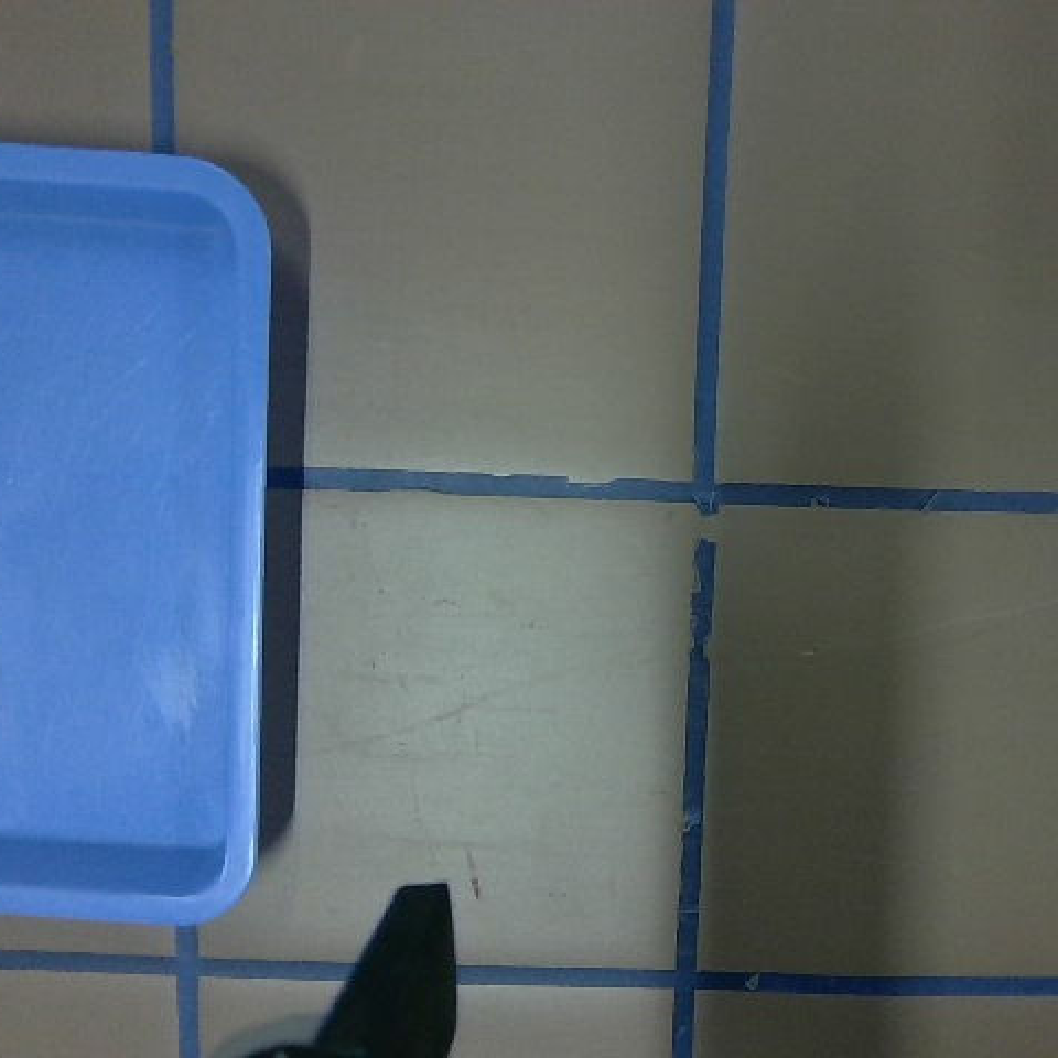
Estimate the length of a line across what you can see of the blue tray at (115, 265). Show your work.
Real size ≈ 33.4 cm
Opposite edges: (117, 153), (117, 920)
Size in pixels = 920 - 153 = 767 px
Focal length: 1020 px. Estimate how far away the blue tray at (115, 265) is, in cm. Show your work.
Distance = focal length × real size / size in pixels = 1020 × 33.4 / 767 = 44.4 cm
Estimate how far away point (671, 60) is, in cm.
43.9
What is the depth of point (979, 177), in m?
0.448
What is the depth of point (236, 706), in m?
0.452
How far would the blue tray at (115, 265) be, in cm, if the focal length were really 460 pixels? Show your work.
Distance = focal length × real size / size in pixels = 460 × 33.4 / 767 = 20.0 cm
